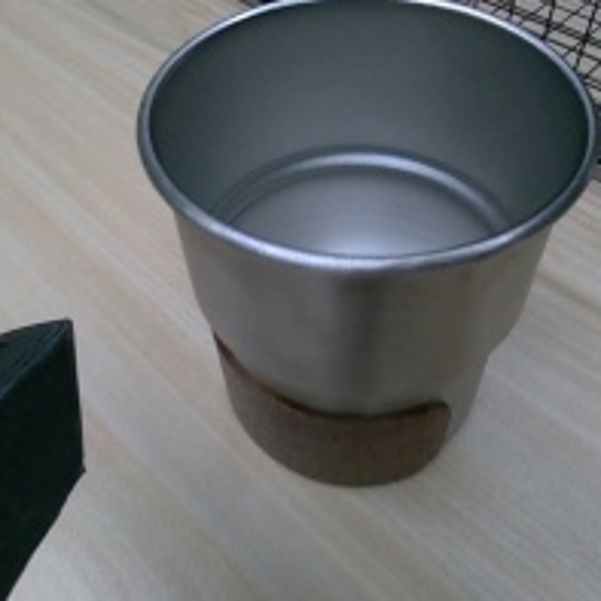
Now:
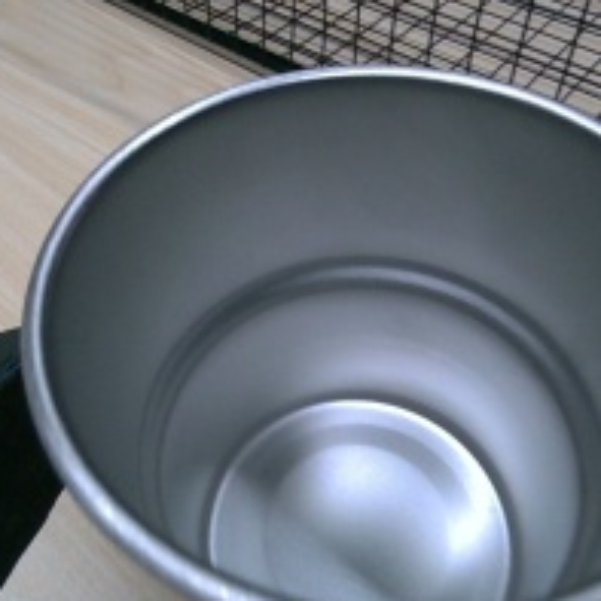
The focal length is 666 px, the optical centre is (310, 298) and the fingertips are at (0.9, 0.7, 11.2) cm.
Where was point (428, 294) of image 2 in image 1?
[410, 171]
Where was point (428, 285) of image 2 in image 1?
[406, 168]
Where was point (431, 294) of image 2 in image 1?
[412, 171]
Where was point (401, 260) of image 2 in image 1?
[389, 148]
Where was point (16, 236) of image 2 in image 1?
[100, 149]
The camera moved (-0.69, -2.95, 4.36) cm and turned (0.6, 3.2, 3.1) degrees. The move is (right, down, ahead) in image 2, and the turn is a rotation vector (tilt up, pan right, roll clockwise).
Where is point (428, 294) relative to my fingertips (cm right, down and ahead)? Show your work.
Same point in image 1: (410, 171)
Lens distortion: small
With the camera's turn undone = (410, 171) rotated by (-0.6, -3.2, -3.1) degrees = (365, 175)
Shift in y = 175 - 294 = -119 px
Pixels from centre = 175 - 298 = -123 px
Depth = (focal length * move down - pixels from centre * move ahead) / shift = (666 * (-2.95) - (-123) * 4.36) / (-119) = (-1964.7 - (-536.28)) / (-119) = -1428.42 / (-119) = 12.0 cm
Right of the camera = (x - centre x) * depth / focal length = (428 - 310) * 12.0 / 666 = 2.1 cm
Down from the camera = (y - centre y) * depth / focal length = (294 - 298) * 12.0 / 666 = -0.1 cm
From the fingertips = (right, down, depth) - fingertips = (2.1, -0.1, 12.0) - (0.9, 0.7, 11.2) = (1.2, -0.8, 0.8) cm
Would closing now pinch that exact spot? maybe
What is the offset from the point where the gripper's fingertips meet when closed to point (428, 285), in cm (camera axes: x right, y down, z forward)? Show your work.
Same point in image 1: (406, 168)
Lens distortion: small
With the camera's turn undone = (406, 168) rotated by (-0.6, -3.2, -3.1) degrees = (361, 172)
Shift in y = 172 - 285 = -113 px
Pixels from centre = 172 - 298 = -126 px
Depth = (focal length * move down - pixels from centre * move ahead) / shift = (666 * (-2.95) - (-126) * 4.36) / (-113) = (-1964.7 - (-549.36)) / (-113) = -1415.34 / (-113) = 12.5 cm
Right of the camera = (x - centre x) * depth / focal length = (428 - 310) * 12.5 / 666 = 2.2 cm
Down from the camera = (y - centre y) * depth / focal length = (285 - 298) * 12.5 / 666 = -0.2 cm
From the fingertips = (right, down, depth) - fingertips = (2.2, -0.2, 12.5) - (0.9, 0.7, 11.2) = (1.3, -0.9, 1.3) cm
Would closing now pinch that exact spot? maybe
